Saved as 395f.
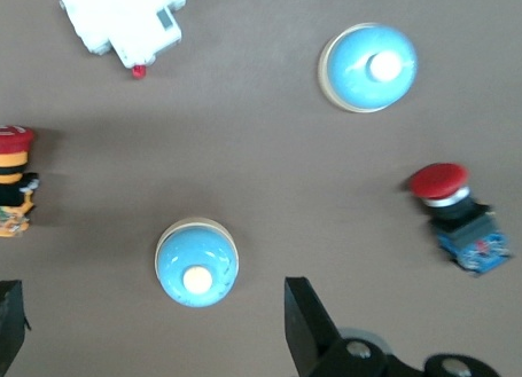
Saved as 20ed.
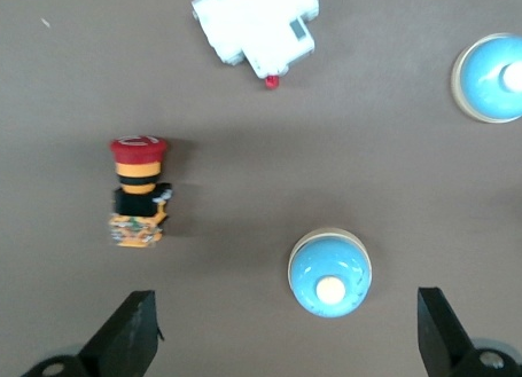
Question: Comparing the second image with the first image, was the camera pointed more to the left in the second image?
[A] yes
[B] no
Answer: A

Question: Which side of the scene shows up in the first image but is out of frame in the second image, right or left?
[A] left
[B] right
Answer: B

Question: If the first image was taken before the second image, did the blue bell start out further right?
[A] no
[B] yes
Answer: A

